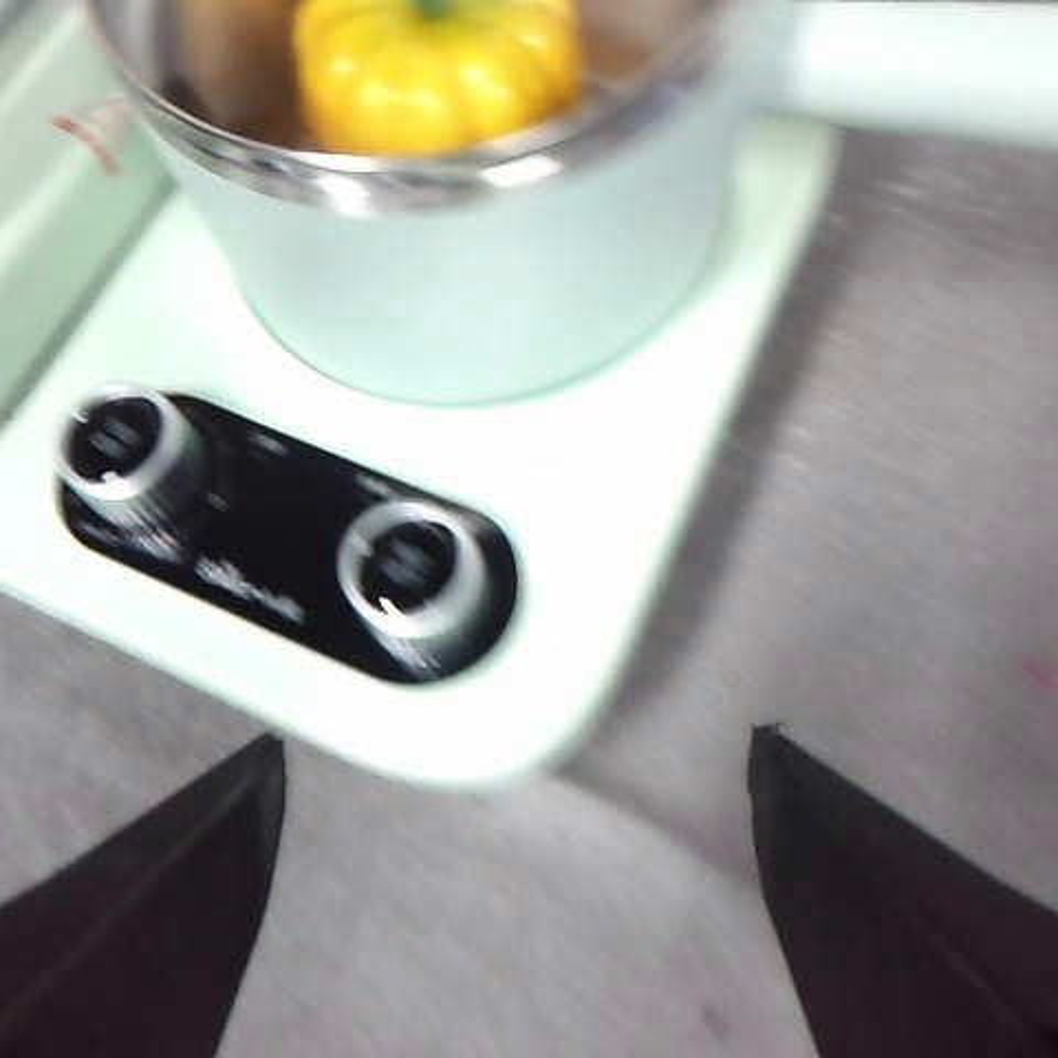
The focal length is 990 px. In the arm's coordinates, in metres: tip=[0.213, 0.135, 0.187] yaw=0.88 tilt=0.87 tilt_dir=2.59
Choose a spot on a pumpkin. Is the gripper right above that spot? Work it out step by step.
Pumpkin: pixel (433, 67)
Going straight down, the gripper lands at: (609, 924)
Offset right in the picture: about -0.030 m
Offset up in the picture: about 0.195 m
Picture right, in the arm's axes = (cos(yaw), sin(yaw)) = (cos(0.88), sin(0.88)) = (0.637, 0.771)
Picture up, in the arm's axes = (-sin(yaw), cos(yaw)) = (-0.771, 0.637)
Move = offset right * picture right + offset up * picture up = -0.030 * (0.637, 0.771) + 0.195 * (-0.771, 0.637) = (-0.169, 0.101) m
Goal = tip + move = (0.213, 0.135) + (-0.169, 0.101) = (0.044, 0.236) m
Length of the move = sqrt((-0.169)^2 + 0.101^2) = 0.197 m
Lined up (within 0.02 m)? 0.197 >= 0.02, so no
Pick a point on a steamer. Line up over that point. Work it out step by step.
Steamer: pixel (474, 274)
Going straight down, the gripper lands at: (609, 924)
Offset right in the picture: about -0.017 m
Offset up in the picture: about 0.122 m
Picture right, in the arm's axes = (cos(yaw), sin(yaw)) = (cos(0.88), sin(0.88)) = (0.637, 0.771)
Picture up, in the arm's axes = (-sin(yaw), cos(yaw)) = (-0.771, 0.637)
Move = offset right * picture right + offset up * picture up = -0.017 * (0.637, 0.771) + 0.122 * (-0.771, 0.637) = (-0.105, 0.065) m
Goal = tip + move = (0.213, 0.135) + (-0.105, 0.065) = (0.108, 0.200) m
Length of the move = sqrt((-0.105)^2 + 0.065^2) = 0.123 m
Lined up to begin with (within 0.02 m)? 0.123 >= 0.02, so no
